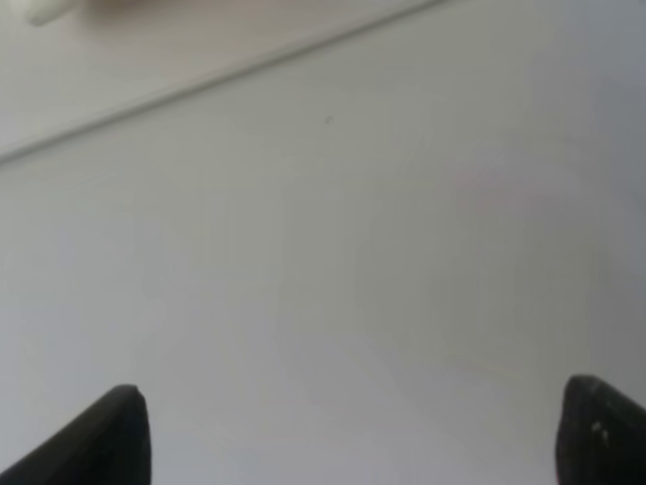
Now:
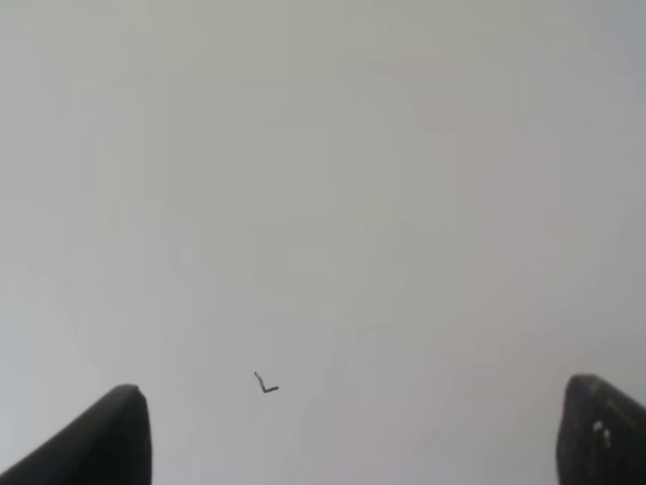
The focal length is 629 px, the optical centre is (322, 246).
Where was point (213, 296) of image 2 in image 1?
out of view
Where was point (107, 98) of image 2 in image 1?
out of view
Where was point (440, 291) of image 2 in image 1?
out of view
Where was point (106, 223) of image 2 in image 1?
out of view
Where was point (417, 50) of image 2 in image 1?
[151, 307]
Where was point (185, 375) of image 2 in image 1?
out of view
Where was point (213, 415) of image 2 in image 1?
out of view
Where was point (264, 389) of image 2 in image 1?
out of view
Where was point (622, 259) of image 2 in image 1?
out of view
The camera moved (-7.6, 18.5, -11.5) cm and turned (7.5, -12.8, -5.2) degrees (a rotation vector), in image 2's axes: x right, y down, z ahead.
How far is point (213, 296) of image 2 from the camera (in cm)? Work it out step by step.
Match in image 1: out of view, so can't triangulate
Estimated depth ≈ 35.2 cm
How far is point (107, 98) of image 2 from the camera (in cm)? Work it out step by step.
Match in image 1: out of view, so can't triangulate
Estimated depth ≈ 39.2 cm
